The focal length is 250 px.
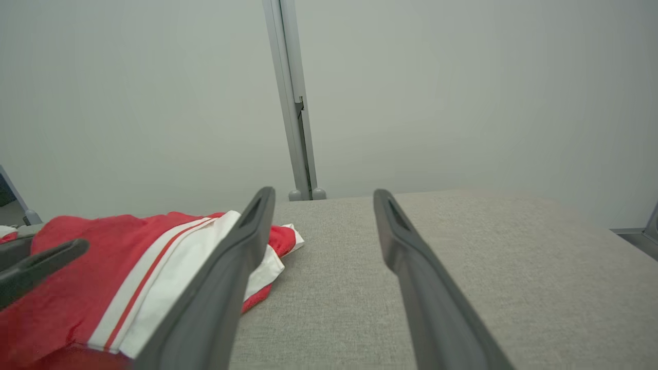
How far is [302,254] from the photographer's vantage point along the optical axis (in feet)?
0.963

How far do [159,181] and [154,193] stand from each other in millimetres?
51

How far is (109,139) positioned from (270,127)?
466 mm

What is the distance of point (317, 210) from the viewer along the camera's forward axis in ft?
1.311

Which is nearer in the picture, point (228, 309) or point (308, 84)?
point (228, 309)

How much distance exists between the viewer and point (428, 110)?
2.005 ft

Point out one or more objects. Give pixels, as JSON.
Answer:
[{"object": "garment", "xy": [129, 267]}]

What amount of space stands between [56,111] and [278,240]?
0.851 m

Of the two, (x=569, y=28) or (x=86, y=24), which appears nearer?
(x=569, y=28)

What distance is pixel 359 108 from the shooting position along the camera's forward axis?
618 mm

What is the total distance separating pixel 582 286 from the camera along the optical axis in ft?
0.713

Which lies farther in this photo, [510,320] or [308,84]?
[308,84]

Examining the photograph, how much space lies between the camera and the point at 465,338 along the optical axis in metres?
0.053

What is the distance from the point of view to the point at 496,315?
0.203 metres

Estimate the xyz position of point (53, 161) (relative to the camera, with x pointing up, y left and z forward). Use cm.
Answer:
(6.2, 84.1, 72.8)

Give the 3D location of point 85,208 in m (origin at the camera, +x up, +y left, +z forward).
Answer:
(-0.088, 0.803, 0.798)

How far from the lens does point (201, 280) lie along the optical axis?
0.065 meters

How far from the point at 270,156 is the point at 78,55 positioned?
0.538 metres
